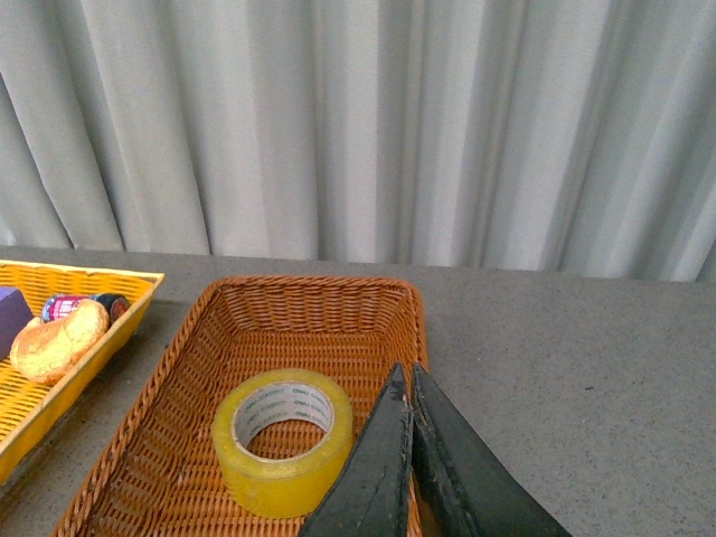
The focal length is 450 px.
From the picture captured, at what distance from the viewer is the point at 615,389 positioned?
1.510 feet

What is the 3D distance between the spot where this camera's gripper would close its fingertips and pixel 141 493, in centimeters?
32.1

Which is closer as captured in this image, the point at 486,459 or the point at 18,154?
the point at 486,459

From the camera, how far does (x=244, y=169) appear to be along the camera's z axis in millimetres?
623

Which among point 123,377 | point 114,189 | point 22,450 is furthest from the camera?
point 114,189

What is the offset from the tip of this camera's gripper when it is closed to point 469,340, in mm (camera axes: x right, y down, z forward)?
(124, 57, 429)

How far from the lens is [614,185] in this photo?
605 mm

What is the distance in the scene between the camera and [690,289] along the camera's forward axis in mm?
629

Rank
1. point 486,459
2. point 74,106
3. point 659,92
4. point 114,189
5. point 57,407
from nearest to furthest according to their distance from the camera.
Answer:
point 486,459, point 57,407, point 659,92, point 74,106, point 114,189

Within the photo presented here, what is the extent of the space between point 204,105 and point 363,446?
24.45 inches

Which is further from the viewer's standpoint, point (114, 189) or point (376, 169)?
point (114, 189)

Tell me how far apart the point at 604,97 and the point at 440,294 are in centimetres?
33.1

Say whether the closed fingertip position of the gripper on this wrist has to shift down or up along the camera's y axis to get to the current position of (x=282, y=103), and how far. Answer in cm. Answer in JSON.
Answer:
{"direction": "up", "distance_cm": 24.1}

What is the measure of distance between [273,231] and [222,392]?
0.29 meters

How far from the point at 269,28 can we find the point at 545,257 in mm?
489

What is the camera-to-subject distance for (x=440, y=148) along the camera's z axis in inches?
23.66

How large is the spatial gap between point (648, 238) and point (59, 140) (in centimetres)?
83.8

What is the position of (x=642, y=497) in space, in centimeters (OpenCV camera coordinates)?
(23.1, 18.2, 35.9)

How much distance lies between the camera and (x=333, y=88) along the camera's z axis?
0.57 m

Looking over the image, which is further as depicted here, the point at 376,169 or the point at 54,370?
the point at 376,169

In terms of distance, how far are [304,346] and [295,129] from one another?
0.29 m

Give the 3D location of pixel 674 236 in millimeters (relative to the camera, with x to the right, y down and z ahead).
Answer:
(453, -54, 633)

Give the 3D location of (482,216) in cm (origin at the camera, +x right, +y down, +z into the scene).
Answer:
(18.6, -8.6, 66.6)

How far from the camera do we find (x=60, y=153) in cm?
61.2

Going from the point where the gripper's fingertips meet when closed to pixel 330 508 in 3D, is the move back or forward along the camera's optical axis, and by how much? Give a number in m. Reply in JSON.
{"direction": "back", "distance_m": 0.040}

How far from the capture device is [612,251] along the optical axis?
63.8 cm

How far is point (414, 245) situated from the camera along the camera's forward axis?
70.2 cm
